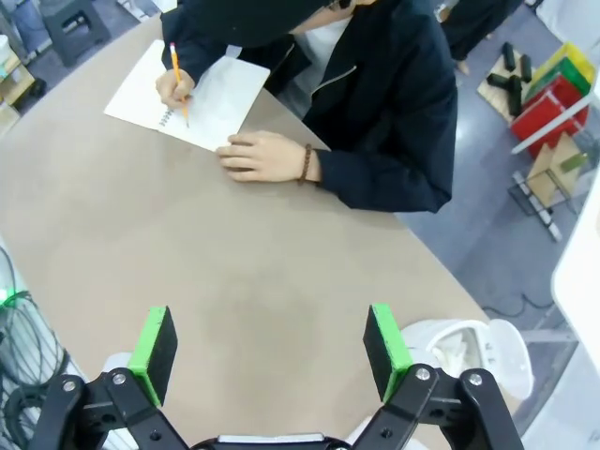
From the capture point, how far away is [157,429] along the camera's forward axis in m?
0.070

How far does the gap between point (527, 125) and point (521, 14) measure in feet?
5.321

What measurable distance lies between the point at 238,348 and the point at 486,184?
1667mm

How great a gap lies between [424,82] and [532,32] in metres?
2.966

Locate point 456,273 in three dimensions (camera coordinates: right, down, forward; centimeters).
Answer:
(75.3, 19.1, 152.7)

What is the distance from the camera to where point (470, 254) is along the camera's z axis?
1561 mm

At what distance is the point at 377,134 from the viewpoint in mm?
594

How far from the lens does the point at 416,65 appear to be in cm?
43.4

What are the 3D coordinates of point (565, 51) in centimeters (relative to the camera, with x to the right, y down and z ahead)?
(183.2, -126.3, 157.2)

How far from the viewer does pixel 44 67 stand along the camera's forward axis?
58.12 inches

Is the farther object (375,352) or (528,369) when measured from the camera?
(528,369)

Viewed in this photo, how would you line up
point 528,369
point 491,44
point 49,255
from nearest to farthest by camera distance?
point 528,369, point 49,255, point 491,44

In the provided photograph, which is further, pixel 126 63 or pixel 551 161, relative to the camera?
pixel 551 161

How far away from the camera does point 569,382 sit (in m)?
1.293

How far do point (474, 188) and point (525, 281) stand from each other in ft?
1.931

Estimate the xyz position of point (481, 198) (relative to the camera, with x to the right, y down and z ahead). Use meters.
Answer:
(0.968, -0.191, 1.643)

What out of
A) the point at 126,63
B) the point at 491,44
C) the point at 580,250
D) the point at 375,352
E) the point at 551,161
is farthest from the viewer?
the point at 491,44

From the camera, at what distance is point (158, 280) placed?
521 mm

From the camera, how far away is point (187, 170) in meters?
0.566

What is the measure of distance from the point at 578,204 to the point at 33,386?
9.173ft

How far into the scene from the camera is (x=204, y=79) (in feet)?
1.991

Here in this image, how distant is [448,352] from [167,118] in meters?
0.628

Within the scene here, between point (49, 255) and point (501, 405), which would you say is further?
point (49, 255)
